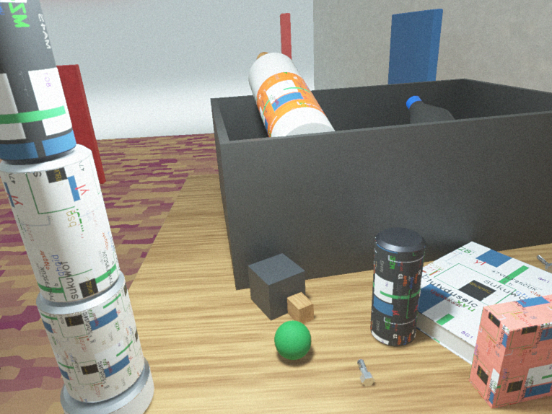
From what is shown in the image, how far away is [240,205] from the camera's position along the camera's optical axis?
0.537m

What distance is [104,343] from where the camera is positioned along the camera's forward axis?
35.4cm

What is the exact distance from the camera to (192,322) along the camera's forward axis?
1.729 ft

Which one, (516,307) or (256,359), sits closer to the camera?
(516,307)

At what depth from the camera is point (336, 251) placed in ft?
1.946

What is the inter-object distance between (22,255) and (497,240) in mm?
2591

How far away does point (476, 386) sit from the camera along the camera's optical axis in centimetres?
40.8

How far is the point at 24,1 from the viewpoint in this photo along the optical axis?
0.258 metres

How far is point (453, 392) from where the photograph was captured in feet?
1.342

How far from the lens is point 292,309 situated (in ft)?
1.692

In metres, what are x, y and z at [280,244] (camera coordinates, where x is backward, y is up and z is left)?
(-0.571, -0.053, -0.006)

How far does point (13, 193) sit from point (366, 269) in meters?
0.475

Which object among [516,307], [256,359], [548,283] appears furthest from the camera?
[548,283]

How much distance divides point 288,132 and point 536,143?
14.53 inches

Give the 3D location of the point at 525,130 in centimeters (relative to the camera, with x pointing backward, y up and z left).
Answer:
(-57.1, 11.0, -35.6)

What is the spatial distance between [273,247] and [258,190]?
91 mm

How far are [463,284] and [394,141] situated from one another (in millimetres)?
211

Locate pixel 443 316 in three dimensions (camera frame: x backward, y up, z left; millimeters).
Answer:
(-475, -130, -199)

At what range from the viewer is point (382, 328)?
0.464 m

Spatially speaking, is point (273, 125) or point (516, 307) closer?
point (516, 307)

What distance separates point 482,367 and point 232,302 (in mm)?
314

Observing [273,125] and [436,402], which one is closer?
[436,402]

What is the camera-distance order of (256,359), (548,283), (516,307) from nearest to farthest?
1. (516,307)
2. (256,359)
3. (548,283)
